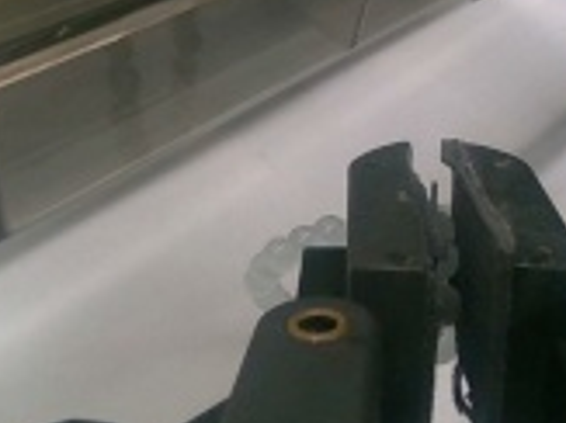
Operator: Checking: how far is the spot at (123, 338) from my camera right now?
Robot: About 17.3 centimetres
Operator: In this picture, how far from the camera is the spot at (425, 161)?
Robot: About 22.4 centimetres
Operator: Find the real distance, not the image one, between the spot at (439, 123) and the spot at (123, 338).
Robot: About 12.1 centimetres
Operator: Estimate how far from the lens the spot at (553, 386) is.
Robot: About 7.9 centimetres
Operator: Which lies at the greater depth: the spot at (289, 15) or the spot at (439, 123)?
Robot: The spot at (439, 123)
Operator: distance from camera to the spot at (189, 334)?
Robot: About 17.5 centimetres
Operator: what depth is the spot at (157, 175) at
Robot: About 20.6 centimetres
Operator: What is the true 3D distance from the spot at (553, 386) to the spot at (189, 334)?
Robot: About 10.9 centimetres
